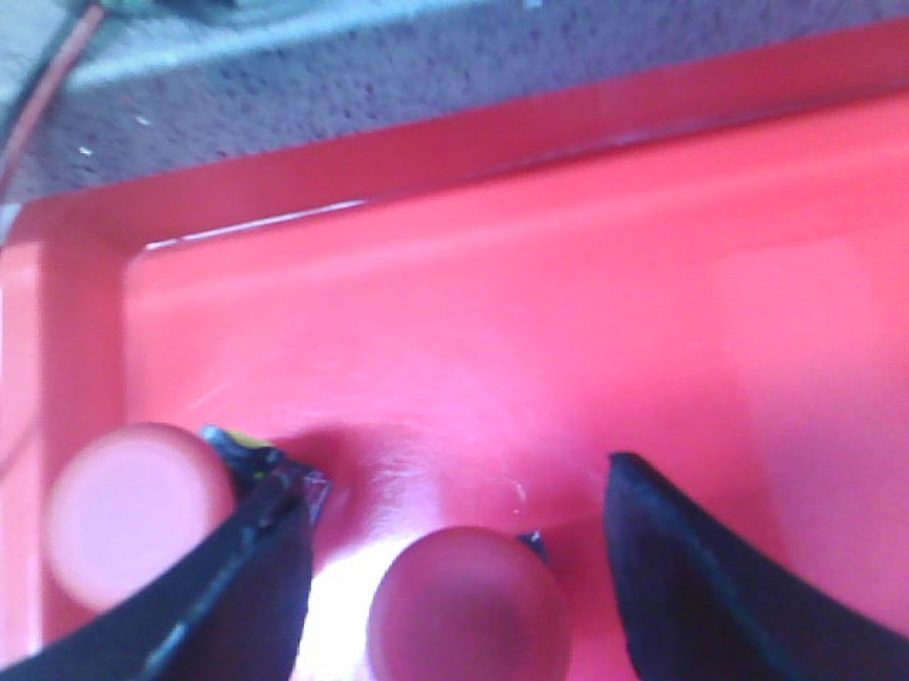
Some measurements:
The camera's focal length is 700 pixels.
Prompt: From the wrist camera, does the red tray at (689,301) show up left or right of the gripper?
Response: Right.

Prompt: Along the approach direction, how far is the red tray at (689,301) past the fingertips?
Response: 11.1 cm along the approach axis.

